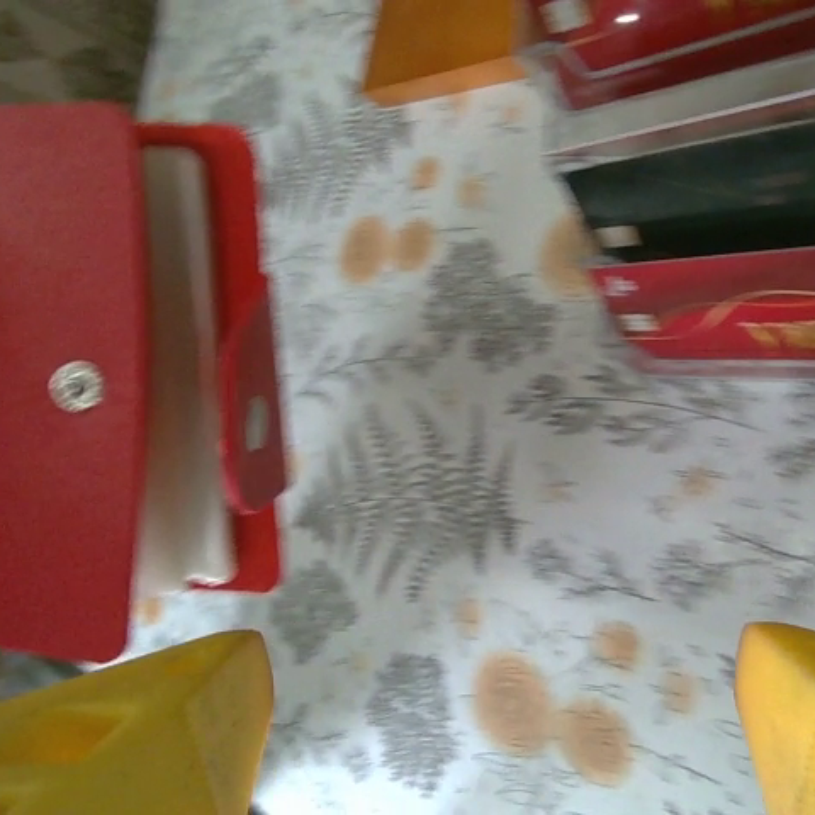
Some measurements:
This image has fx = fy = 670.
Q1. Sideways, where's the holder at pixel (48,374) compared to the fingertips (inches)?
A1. About 3.5in to the left.

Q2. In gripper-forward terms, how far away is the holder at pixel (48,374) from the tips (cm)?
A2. 5.1cm from the fingertips.

